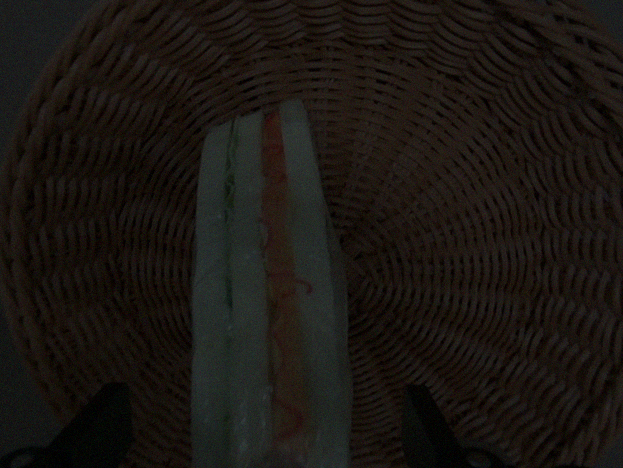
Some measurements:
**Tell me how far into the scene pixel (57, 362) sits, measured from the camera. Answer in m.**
approx. 0.220 metres

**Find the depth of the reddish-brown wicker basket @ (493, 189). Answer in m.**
approx. 0.225 metres

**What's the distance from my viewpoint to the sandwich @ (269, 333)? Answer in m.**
approx. 0.151 metres

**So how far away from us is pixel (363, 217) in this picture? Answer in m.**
approx. 0.232 metres

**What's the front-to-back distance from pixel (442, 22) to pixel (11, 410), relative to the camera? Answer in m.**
approx. 0.099 metres

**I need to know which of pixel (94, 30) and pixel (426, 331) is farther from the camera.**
pixel (426, 331)

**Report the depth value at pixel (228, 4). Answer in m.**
approx. 0.187 metres

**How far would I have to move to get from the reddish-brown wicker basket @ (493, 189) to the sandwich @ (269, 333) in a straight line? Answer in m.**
approx. 0.138 metres

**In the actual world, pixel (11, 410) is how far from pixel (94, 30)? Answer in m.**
approx. 0.245 metres

